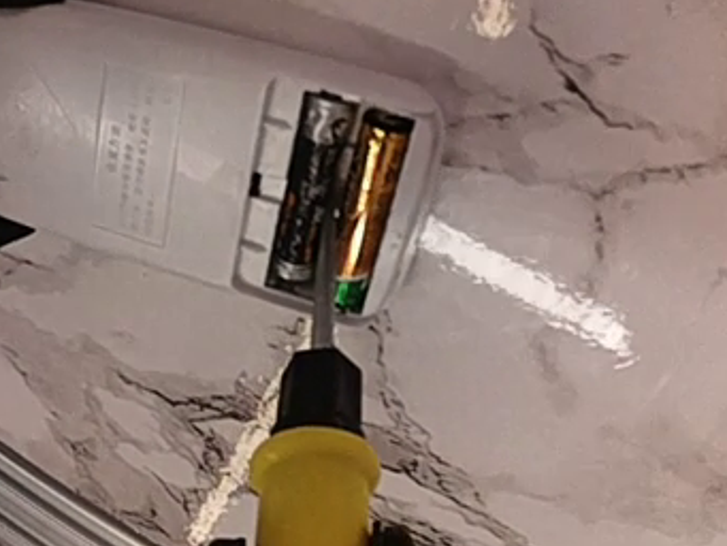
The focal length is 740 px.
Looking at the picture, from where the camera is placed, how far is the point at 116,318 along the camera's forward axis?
0.635ft

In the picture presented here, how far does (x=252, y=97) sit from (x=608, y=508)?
138 millimetres

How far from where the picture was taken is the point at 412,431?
18.5 centimetres

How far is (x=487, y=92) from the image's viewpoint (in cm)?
14.2

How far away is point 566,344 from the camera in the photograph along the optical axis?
164mm

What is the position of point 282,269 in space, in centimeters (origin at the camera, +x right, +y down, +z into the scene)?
(-1.7, -0.1, 15.3)

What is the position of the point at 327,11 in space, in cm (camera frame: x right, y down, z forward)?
(-0.7, -5.3, 14.2)

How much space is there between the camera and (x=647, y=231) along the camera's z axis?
0.147 metres

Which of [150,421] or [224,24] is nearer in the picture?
[224,24]

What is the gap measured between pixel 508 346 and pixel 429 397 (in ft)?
0.081

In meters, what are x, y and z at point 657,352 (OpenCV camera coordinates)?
(0.067, 0.019, 0.159)

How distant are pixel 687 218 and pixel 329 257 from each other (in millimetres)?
75

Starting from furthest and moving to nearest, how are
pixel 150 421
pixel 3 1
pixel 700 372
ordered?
1. pixel 150 421
2. pixel 700 372
3. pixel 3 1

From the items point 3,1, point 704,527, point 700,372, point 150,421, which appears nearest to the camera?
point 3,1

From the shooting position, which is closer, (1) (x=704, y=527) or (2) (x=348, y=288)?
(2) (x=348, y=288)

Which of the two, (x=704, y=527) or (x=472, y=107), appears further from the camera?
(x=704, y=527)

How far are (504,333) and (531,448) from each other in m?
0.035

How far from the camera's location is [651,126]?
0.137m

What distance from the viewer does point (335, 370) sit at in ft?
0.365

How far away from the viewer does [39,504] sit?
24.7 cm

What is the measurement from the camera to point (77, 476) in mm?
231

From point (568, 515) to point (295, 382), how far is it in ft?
0.367

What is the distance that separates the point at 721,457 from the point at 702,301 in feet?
0.151
